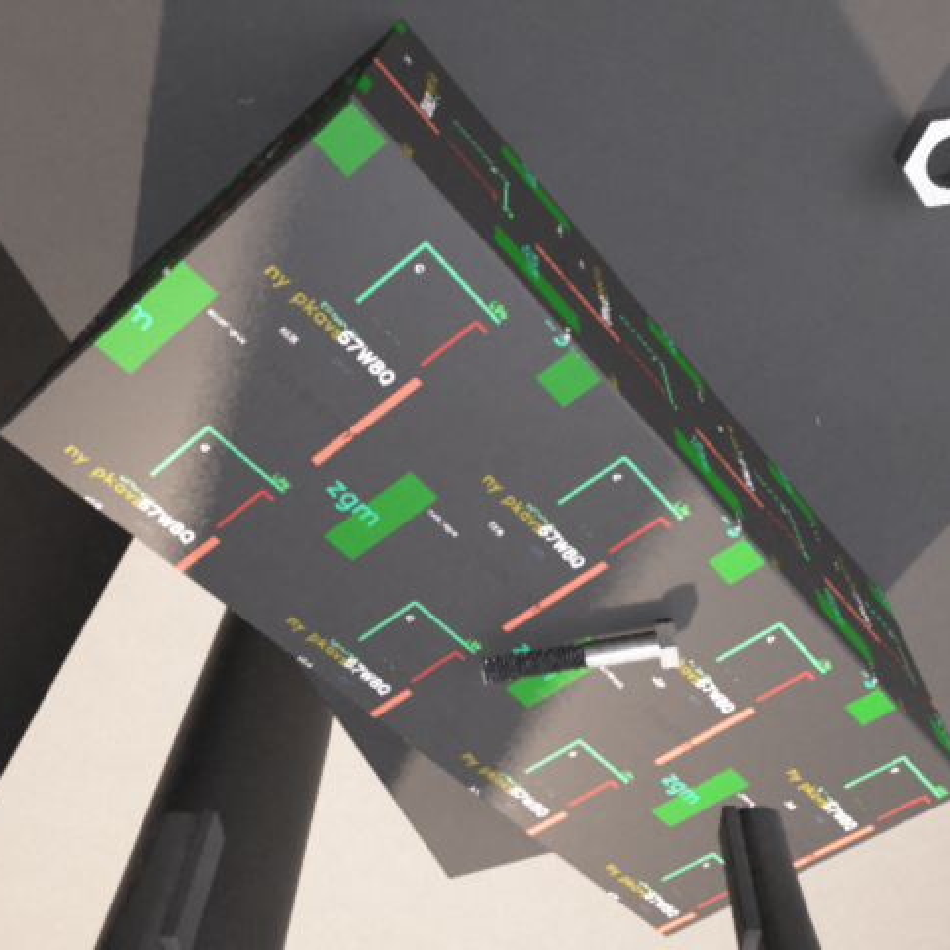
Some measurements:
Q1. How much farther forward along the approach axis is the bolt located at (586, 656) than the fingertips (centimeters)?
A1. About 6.5 cm

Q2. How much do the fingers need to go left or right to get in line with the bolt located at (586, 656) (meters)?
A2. Right by 0.019 m

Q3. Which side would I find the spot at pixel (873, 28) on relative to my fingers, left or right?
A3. Right

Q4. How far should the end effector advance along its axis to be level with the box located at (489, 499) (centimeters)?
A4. About 7.2 cm

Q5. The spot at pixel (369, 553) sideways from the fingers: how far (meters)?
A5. Left by 0.025 m

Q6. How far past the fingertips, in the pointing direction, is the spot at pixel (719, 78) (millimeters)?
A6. About 149 mm

